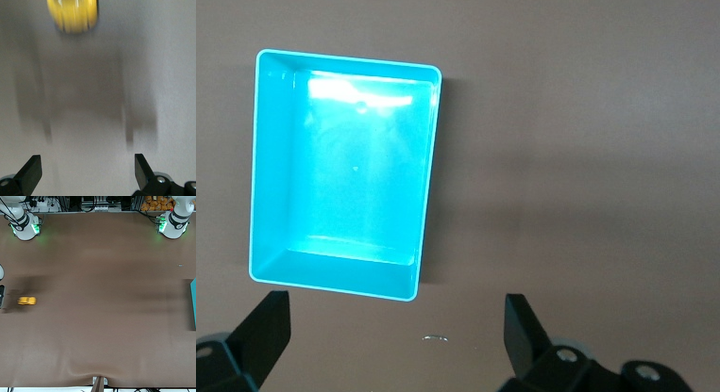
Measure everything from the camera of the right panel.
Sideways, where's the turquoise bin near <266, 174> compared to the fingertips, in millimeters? left by 211 mm
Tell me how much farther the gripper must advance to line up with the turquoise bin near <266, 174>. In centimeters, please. roughly 36.5 cm
